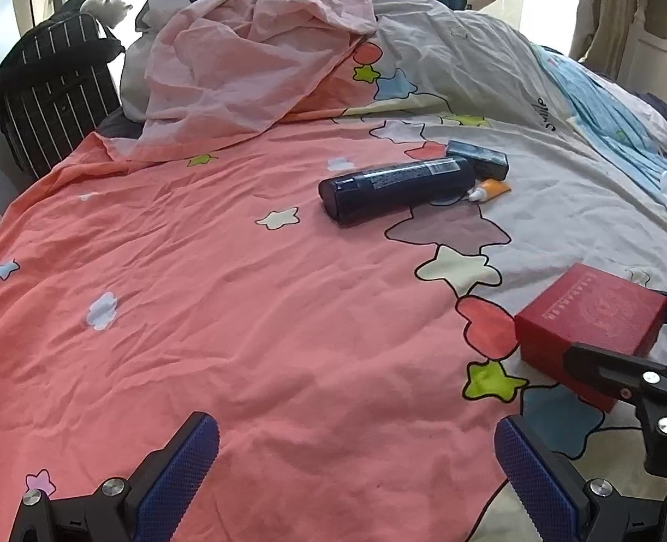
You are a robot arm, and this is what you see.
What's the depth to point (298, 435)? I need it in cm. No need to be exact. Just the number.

14

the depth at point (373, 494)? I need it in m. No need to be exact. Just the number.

0.13

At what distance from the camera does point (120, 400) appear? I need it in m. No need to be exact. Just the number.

0.16

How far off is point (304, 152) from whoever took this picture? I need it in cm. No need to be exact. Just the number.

34

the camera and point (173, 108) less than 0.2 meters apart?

no

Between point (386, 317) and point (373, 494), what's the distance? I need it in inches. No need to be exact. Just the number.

4

